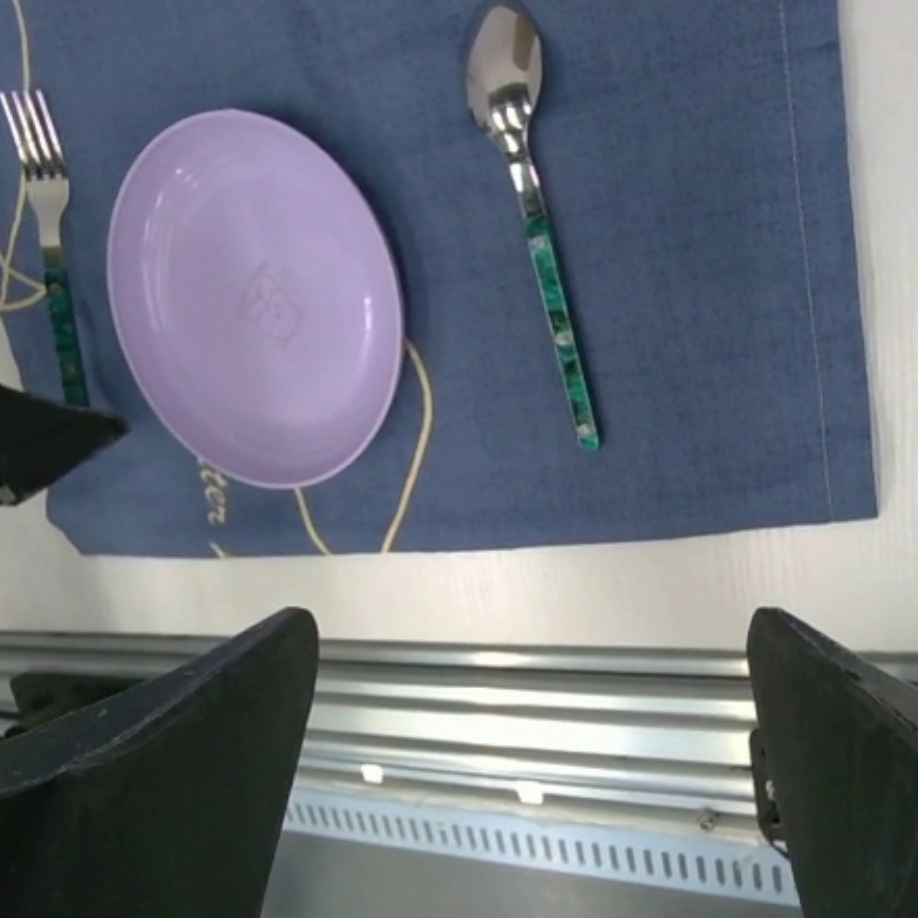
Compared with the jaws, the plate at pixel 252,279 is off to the left.
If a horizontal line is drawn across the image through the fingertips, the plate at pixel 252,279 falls above it.
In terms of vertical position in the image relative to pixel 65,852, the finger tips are further up.
